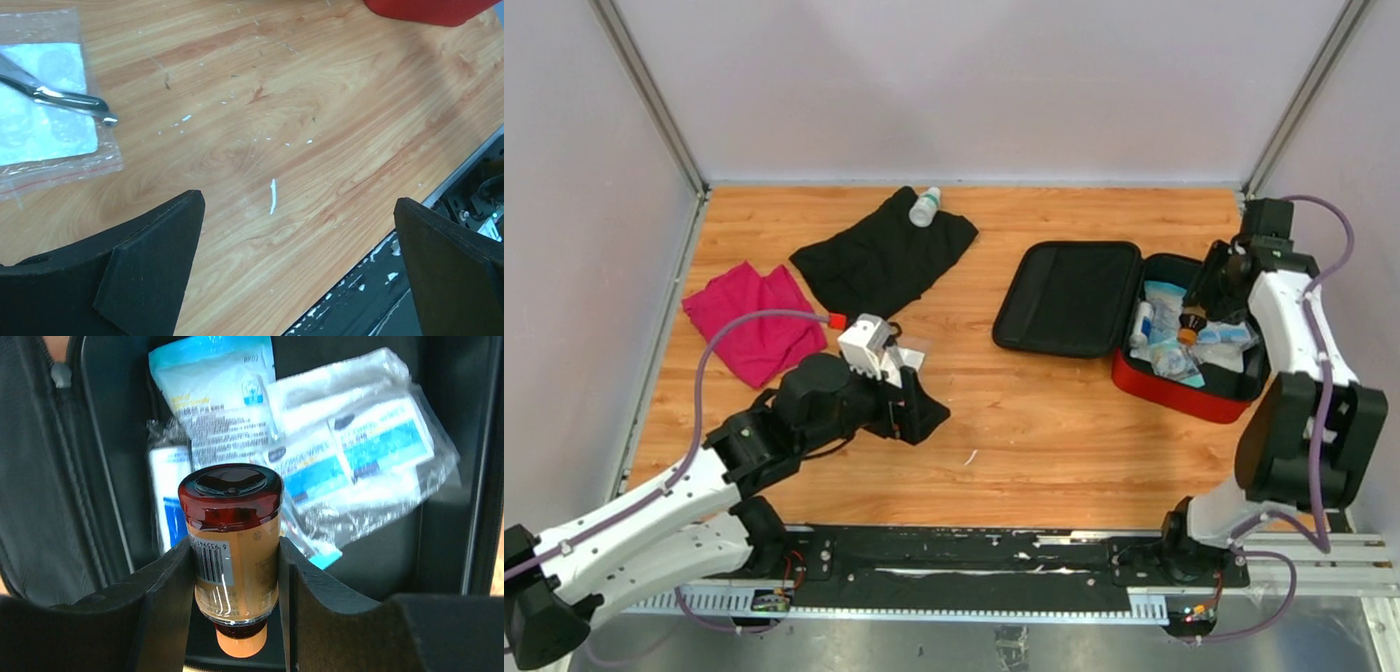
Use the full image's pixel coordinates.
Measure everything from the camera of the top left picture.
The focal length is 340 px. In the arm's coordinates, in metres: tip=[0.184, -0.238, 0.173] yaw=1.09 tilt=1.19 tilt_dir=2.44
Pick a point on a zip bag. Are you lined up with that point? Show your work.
Zip bag: at (31, 116)
Where the gripper would land if it went straight down: (207, 222)
Gap right in the picture ~ -0.134 m
Gap up in the picture ~ 0.067 m
Picture right, in the arm's axes = (cos(yaw), sin(yaw)) = (cos(1.09), sin(1.09)) = (0.462, 0.887)
Picture up, in the arm's axes = (-sin(yaw), cos(yaw)) = (-0.887, 0.462)
Move = gap right * picture right + gap up * picture up = -0.134 * (0.462, 0.887) + 0.067 * (-0.887, 0.462) = (-0.121, -0.088) m
New position = tip + move = (0.184, -0.238) + (-0.121, -0.088) = (0.063, -0.326) m
Distance to move = sqrt((-0.121)**2 + (-0.088)**2) = 0.150 m
Lined up (within 0.02 m)? 0.150 >= 0.02, so no
